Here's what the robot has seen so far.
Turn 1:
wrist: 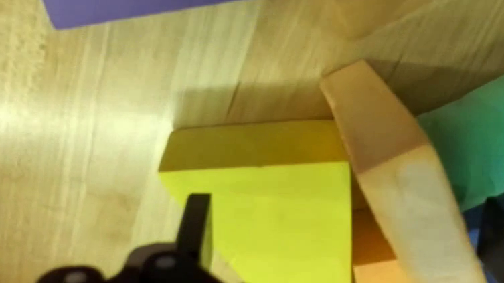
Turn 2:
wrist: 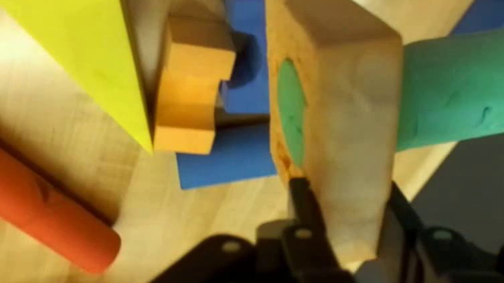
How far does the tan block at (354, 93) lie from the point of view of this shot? Somewhere near 134 mm.
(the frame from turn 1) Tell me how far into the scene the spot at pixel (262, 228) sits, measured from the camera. Somewhere near 200 mm.
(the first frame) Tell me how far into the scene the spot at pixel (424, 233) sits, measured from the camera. Close to 146 mm.
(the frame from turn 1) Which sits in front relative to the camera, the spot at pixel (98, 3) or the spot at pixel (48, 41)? That's the spot at pixel (98, 3).
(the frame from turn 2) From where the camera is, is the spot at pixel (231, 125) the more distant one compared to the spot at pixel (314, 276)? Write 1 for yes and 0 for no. 1
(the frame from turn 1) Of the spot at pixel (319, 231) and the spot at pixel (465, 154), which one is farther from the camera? The spot at pixel (319, 231), by depth.
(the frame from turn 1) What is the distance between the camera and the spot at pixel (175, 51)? Looks like 206 mm.
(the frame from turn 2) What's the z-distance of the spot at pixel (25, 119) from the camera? That's 329 mm.
